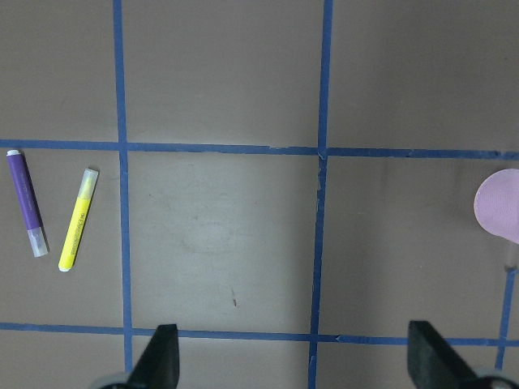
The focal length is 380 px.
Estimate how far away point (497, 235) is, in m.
0.46
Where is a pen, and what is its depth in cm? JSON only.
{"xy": [79, 212], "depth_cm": 46.0}
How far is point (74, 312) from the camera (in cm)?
48.8
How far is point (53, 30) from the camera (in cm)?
43.5
